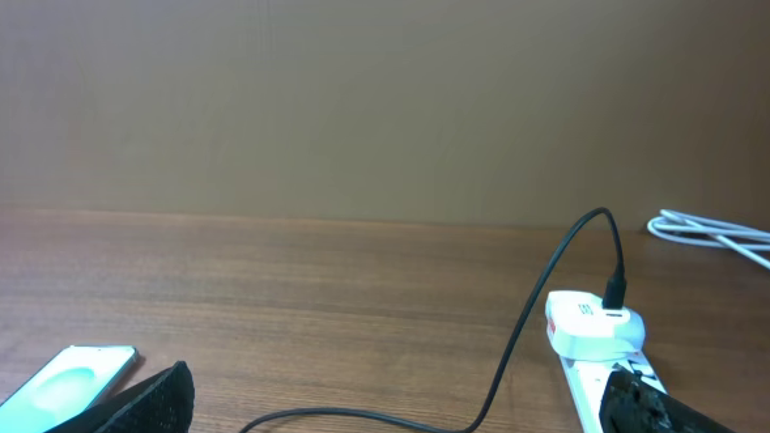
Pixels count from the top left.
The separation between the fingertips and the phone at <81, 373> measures 36.8 cm.
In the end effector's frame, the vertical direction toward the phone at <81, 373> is down.
